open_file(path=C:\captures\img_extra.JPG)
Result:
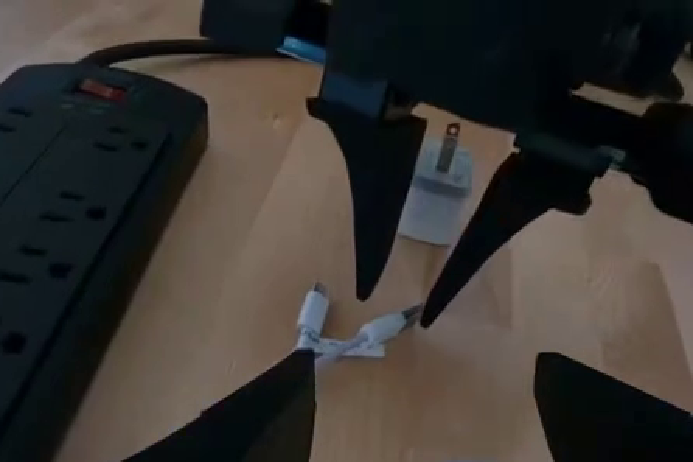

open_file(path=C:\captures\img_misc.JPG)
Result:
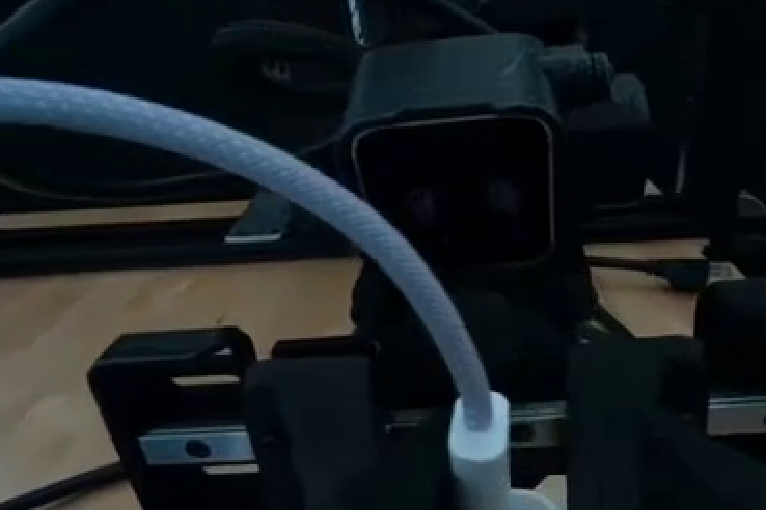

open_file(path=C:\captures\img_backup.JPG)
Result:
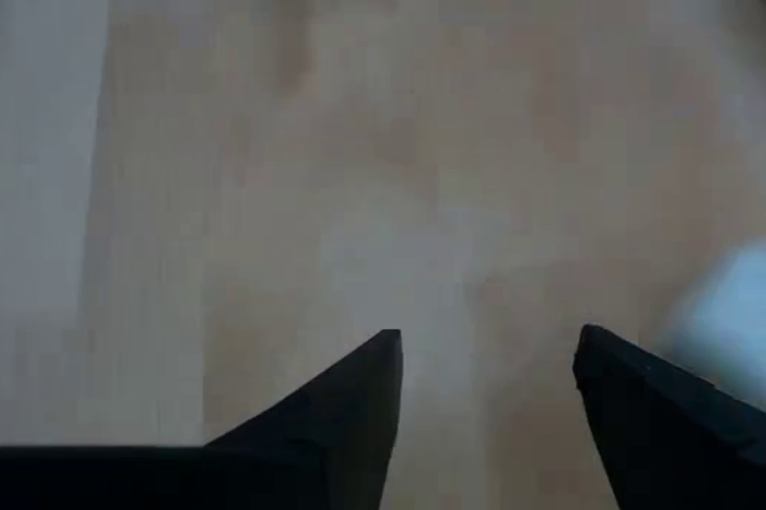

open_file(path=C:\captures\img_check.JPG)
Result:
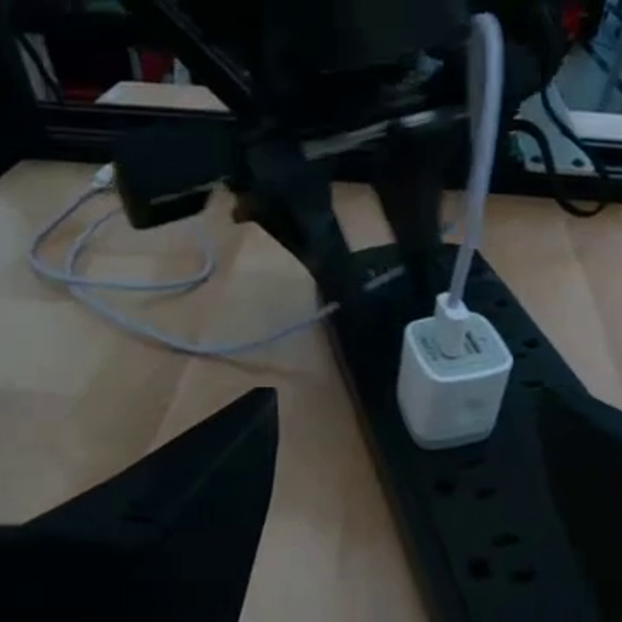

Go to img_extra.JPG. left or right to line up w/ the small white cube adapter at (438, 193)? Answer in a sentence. To grasp the small white cube adapter at (438, 193), the jaws have to slide right.
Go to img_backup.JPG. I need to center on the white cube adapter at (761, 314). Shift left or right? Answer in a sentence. The side of the gripper that the white cube adapter at (761, 314) is on is the right.
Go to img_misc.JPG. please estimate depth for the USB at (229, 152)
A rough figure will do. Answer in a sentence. The camera's distance to the USB at (229, 152) comes out to 7 cm.
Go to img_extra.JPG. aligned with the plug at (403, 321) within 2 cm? no
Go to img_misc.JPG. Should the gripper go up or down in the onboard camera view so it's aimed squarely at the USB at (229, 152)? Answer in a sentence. In the wrist camera frame, the gripper points at the USB at (229, 152) by going up.
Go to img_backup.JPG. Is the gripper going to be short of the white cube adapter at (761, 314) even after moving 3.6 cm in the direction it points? no
